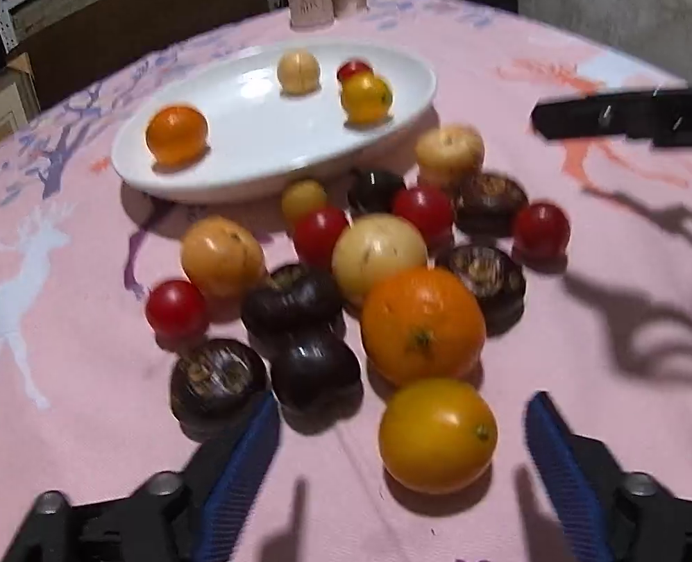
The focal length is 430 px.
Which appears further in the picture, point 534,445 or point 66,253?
point 66,253

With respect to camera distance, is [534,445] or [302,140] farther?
[302,140]

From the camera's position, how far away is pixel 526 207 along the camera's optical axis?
189 mm

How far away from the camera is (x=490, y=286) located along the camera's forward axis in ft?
0.55

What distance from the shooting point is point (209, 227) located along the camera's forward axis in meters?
0.20

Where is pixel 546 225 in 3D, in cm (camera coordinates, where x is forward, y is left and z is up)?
(18.0, -9.2, 2.6)

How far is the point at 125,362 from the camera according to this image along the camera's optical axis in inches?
7.56

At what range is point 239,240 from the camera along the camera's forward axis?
19.9cm

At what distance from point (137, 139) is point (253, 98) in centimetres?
11.6

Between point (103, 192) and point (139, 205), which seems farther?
point (103, 192)

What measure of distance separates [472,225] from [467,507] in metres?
0.14

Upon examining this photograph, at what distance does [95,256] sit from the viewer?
0.26m

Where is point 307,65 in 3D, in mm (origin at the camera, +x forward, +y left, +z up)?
(339, 38, 187)

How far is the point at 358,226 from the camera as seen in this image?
18.5 centimetres

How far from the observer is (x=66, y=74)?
3.453 ft

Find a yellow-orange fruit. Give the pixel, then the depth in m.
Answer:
[436, 436], 0.114 m

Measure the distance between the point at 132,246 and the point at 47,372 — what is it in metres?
0.10

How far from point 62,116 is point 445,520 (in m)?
0.70

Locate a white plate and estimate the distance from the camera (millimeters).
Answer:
[241,162], 290 millimeters
